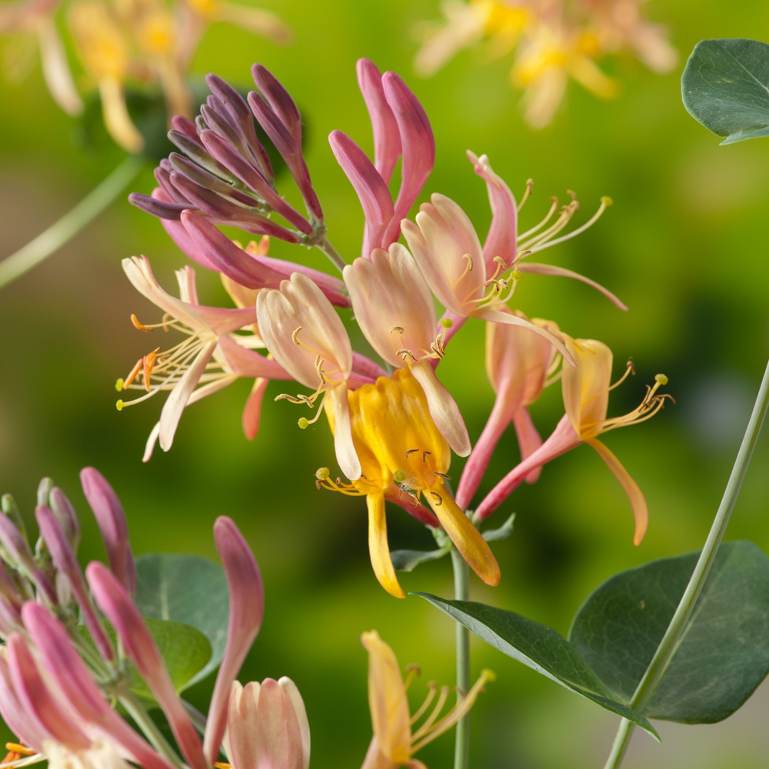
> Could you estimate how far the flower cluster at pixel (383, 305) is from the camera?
0.209 m.
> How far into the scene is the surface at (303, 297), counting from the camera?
0.209 m.
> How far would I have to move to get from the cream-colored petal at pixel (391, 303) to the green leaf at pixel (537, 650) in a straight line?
0.056 m.
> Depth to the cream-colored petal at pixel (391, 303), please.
0.209 m.
